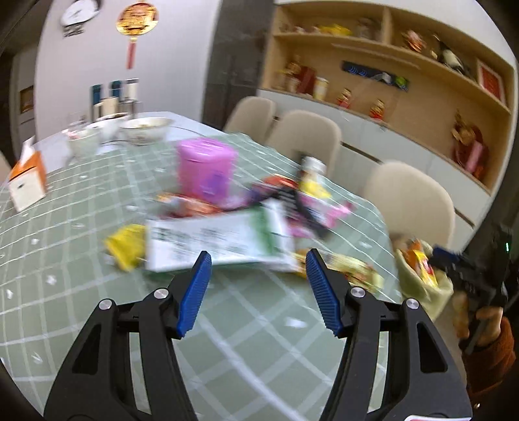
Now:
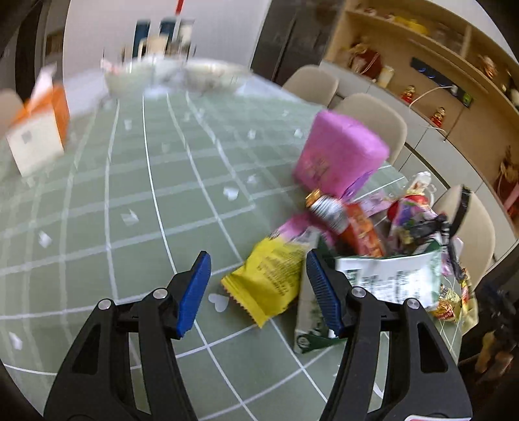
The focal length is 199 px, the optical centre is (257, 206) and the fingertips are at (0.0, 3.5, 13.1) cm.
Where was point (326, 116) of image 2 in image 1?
[184, 144]
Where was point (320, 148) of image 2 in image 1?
[182, 168]
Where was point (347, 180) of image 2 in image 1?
[198, 183]
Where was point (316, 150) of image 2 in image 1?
[181, 170]
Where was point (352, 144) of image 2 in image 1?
[190, 158]
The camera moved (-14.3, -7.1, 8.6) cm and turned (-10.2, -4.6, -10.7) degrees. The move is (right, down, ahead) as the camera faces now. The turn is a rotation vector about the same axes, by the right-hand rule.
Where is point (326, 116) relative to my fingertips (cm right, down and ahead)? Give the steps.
Same point in image 1: (184, 144)
Lens distortion: too large to triangulate
Depth by eye ≈ 18.3 cm
Right of the camera ≈ 7.1 cm
Down from the camera ≈ -9.4 cm
From the fingertips = (right, down, depth) - fingertips = (7.1, -9.4, 18.3) - (0.0, 3.5, 13.1) = (7.1, -12.9, 5.2) cm
Between the fingers? no
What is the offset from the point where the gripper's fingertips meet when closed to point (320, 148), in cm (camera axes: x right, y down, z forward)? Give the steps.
Same point in image 1: (182, 168)
Lens distortion: too large to triangulate
Depth by eye ≈ 19.7 cm
Right of the camera ≈ 6.6 cm
Down from the camera ≈ -6.1 cm
From the fingertips = (right, down, depth) - fingertips = (6.6, -6.1, 19.7) - (0.0, 3.5, 13.1) = (6.6, -9.6, 6.6) cm
Between the fingers? no
